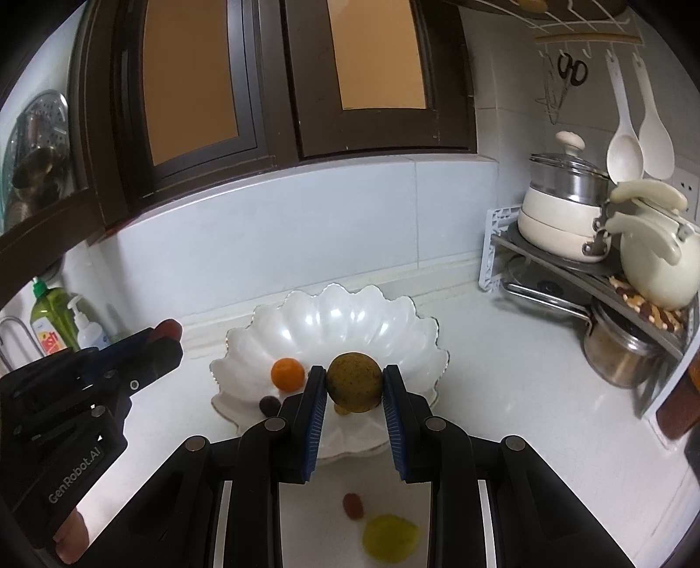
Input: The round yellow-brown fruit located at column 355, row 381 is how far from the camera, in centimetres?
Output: 11.0cm
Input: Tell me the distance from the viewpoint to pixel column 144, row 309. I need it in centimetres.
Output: 38.5cm
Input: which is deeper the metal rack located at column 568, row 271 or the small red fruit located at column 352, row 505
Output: the metal rack
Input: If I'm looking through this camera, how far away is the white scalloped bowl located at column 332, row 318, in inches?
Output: 16.4in
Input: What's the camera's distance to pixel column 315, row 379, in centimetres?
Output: 10.8cm
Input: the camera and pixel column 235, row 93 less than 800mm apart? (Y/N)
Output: Y
